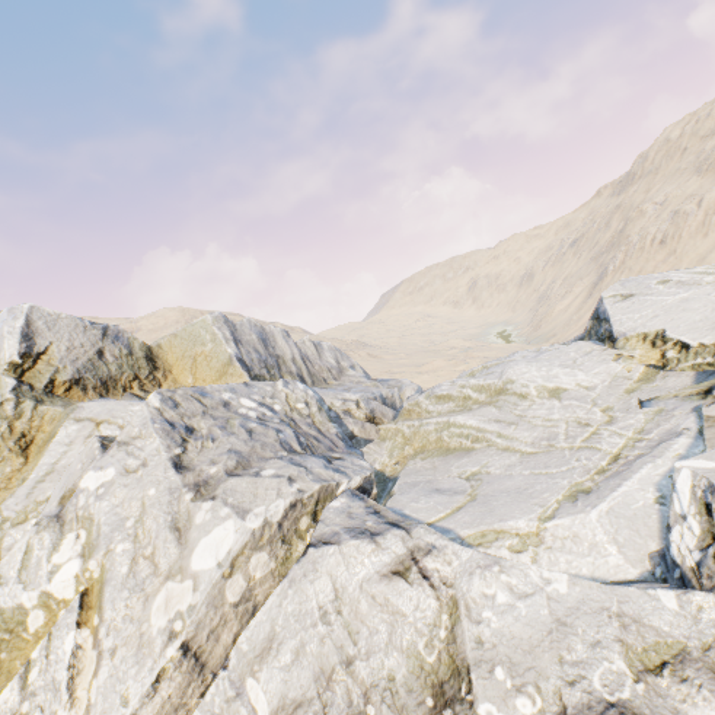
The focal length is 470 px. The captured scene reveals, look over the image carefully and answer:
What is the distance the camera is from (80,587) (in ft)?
25.3

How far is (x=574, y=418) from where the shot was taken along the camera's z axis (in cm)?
1029

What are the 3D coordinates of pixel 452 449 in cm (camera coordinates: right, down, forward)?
(264, 250, 1279)

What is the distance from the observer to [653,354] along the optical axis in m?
11.2

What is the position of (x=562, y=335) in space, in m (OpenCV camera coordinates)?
(30.67, -3.27, 67.27)

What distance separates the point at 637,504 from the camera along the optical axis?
723 cm

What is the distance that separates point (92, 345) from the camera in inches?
699

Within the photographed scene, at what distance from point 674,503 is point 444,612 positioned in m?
2.93

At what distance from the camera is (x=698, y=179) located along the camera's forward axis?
243 ft

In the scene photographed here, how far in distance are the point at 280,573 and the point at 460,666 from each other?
13.1 feet

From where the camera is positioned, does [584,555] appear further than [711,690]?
Yes

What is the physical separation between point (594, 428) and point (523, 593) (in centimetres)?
572

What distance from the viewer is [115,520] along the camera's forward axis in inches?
318

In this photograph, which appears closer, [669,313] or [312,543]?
[312,543]

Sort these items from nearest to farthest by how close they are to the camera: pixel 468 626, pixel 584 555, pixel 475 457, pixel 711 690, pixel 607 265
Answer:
pixel 711 690, pixel 468 626, pixel 584 555, pixel 475 457, pixel 607 265

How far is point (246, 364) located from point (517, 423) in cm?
1148

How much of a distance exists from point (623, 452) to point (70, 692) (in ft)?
30.5

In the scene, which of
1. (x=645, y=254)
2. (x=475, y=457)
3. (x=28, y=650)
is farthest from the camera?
(x=645, y=254)

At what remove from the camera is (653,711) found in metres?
3.96

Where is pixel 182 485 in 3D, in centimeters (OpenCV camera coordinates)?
(-292, 215, 823)

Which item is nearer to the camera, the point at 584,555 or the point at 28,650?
the point at 584,555

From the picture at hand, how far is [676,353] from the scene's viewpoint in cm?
1063

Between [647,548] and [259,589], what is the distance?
5851 mm
